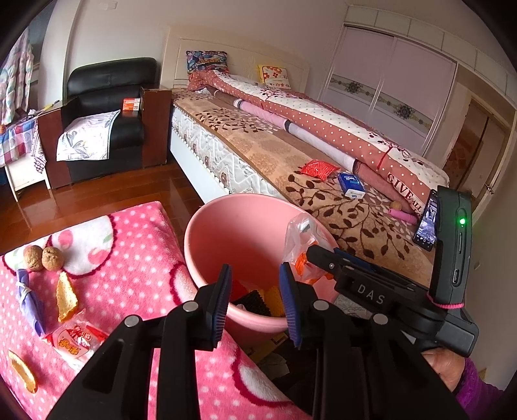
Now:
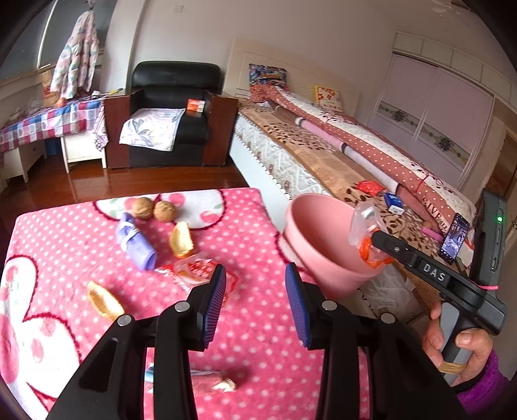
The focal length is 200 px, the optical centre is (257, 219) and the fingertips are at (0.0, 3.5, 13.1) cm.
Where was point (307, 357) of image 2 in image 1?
out of view
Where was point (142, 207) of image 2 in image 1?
[31, 259]
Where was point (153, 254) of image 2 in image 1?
[36, 322]
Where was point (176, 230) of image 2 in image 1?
[61, 283]
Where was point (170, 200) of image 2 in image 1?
[59, 241]
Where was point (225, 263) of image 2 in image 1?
[111, 320]
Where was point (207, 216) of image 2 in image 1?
[95, 255]
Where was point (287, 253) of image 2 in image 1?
[185, 296]
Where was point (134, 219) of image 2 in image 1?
[28, 274]
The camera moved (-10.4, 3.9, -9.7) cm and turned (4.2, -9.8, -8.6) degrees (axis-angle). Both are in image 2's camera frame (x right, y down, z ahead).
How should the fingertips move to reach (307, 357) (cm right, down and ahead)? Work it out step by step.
In image 1: out of view, so can't triangulate
Depth ≈ 18.8 cm
Right of the camera ≈ 6.0 cm
Down from the camera ≈ 16.3 cm
Offset = (right, down, depth) - fingertips = (6.0, 16.3, 18.8) - (0.0, 3.5, 13.1) = (6.0, 12.8, 5.7) cm
Between the fingers? no
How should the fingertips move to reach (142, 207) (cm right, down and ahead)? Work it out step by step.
In image 1: (31, 259)
Lens distortion: too large to triangulate
Depth ≈ 26.7 cm
Right of the camera ≈ -17.4 cm
Down from the camera ≈ -1.9 cm
Offset = (right, down, depth) - fingertips = (-17.4, -1.9, 26.7) - (0.0, 3.5, 13.1) = (-17.4, -5.4, 13.6) cm
Between the fingers? no
